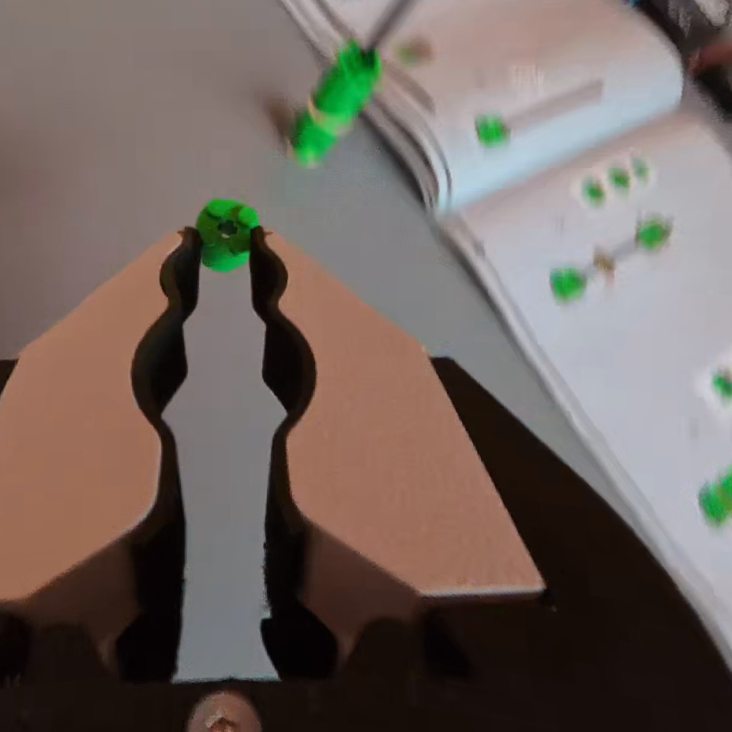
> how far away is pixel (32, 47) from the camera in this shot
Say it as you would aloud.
two hundred one millimetres
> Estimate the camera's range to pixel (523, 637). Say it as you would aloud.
sixty-eight millimetres
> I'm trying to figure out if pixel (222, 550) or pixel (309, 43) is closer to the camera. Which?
pixel (222, 550)
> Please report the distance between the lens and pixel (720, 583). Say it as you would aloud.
two hundred sixty-six millimetres
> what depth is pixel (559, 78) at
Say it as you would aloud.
two hundred ninety-five millimetres
